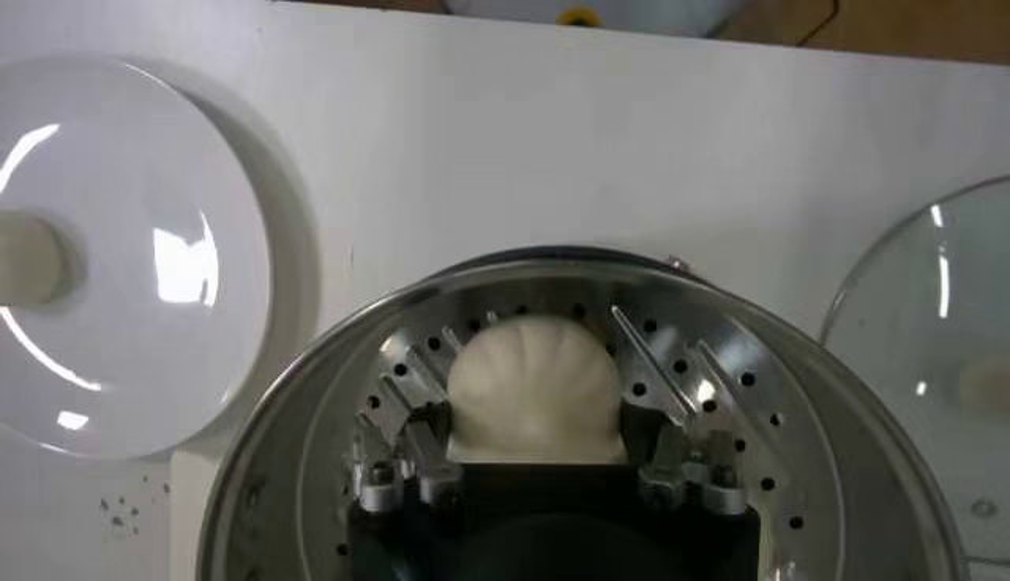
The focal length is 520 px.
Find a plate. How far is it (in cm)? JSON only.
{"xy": [142, 348], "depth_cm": 43.4}
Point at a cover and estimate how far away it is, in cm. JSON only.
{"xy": [933, 379], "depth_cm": 38.8}
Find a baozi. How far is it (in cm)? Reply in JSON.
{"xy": [534, 387], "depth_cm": 22.6}
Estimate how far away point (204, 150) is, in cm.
39.4
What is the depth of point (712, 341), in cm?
25.0
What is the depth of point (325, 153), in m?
0.40
